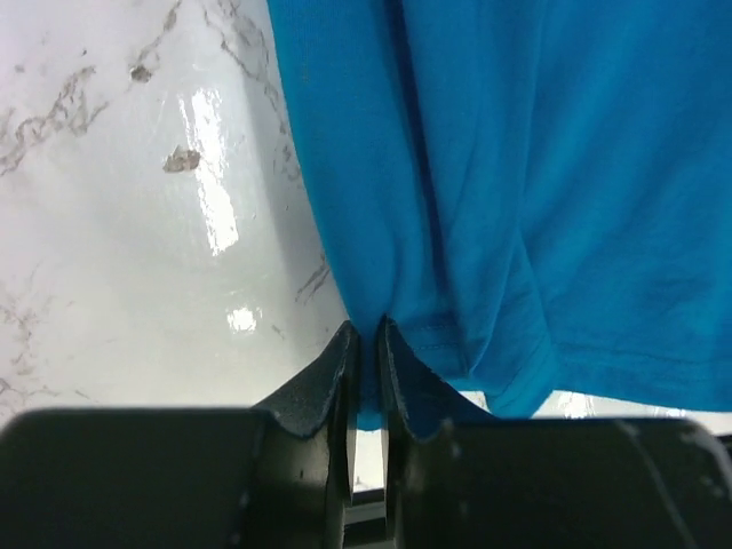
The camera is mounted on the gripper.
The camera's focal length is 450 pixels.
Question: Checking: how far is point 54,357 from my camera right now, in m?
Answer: Roughly 0.147 metres from the viewpoint.

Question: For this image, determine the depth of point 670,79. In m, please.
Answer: 0.138 metres.

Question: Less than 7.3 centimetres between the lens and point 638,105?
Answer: no

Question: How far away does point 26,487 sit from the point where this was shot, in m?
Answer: 0.031 metres.

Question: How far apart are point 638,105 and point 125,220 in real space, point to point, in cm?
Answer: Close to 16.2 centimetres.

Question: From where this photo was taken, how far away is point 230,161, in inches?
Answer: I'd say 5.2 inches.

